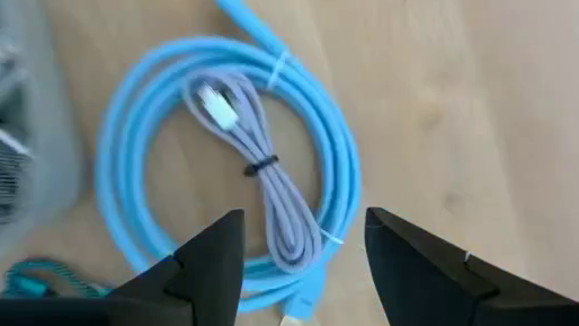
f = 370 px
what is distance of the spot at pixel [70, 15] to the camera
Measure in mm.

190 mm

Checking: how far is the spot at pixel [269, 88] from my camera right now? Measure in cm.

20.0 cm

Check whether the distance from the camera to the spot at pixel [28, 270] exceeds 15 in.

no

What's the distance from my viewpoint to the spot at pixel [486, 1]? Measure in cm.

24.3 cm

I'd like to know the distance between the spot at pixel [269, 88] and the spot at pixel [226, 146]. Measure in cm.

4.0 cm

